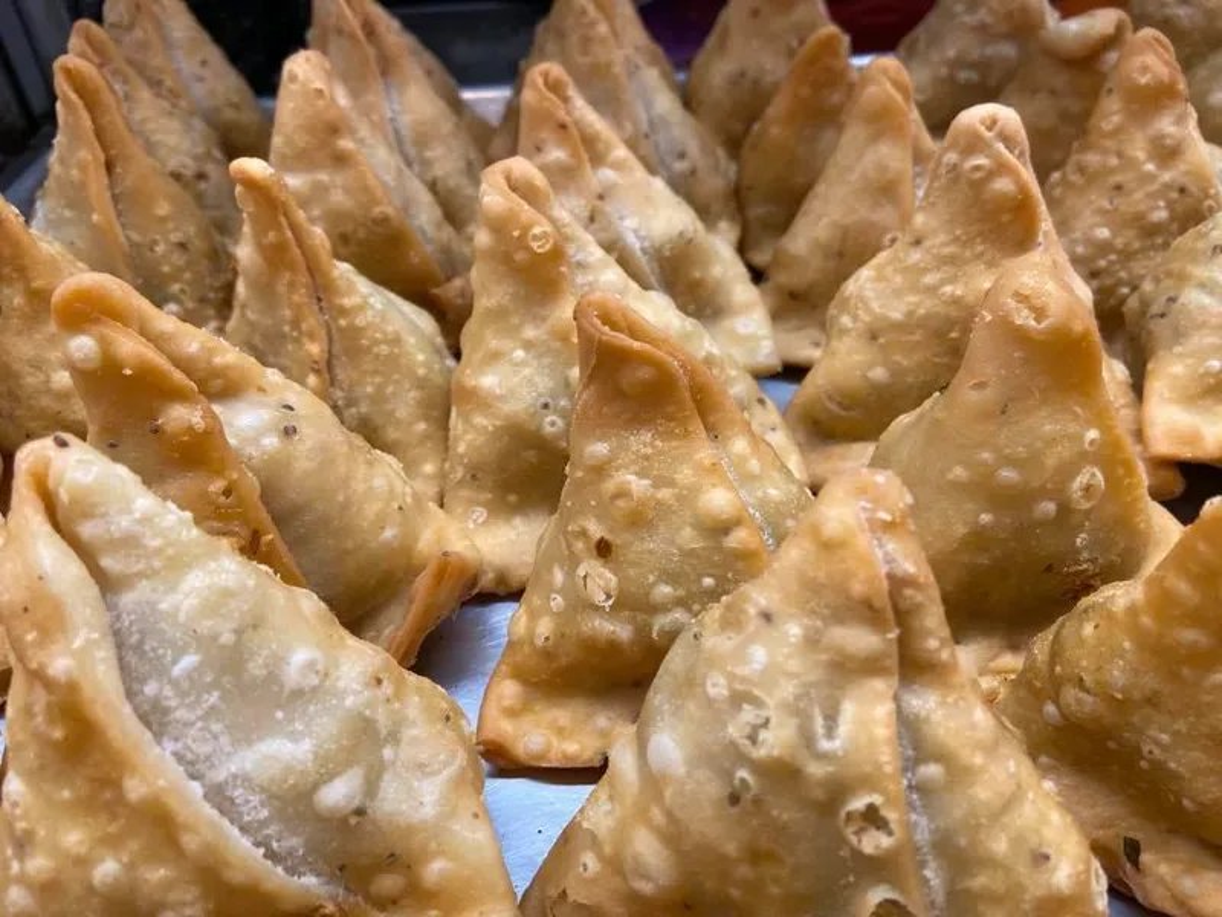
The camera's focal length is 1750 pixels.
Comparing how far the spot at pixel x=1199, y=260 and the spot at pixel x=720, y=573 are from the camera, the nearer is the spot at pixel x=720, y=573.
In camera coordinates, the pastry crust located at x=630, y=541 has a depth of 32 cm.
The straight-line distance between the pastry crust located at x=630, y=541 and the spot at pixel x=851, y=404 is 10 cm.
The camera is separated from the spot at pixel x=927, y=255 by 37 cm.
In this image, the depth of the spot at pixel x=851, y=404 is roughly 39 cm.
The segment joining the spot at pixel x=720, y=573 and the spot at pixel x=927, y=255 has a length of 10 cm.
